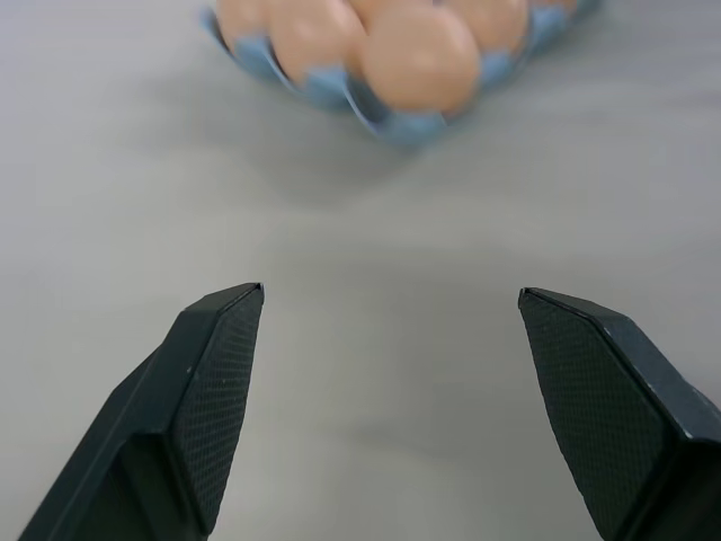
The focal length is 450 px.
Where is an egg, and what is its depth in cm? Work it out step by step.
Location: (419, 55)
Edges: (362, 55), (480, 61)
Apparent size = √((480 - 362)² + (61 - 55)²) = 118 px
Actual size ≈ 4.9 cm
Distance from the camera = focal length × actual size / apparent size = 450 × 4.9 / 118 = 18.7 cm
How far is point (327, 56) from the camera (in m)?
0.179
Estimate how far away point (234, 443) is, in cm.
7.9
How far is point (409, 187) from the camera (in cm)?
17.9
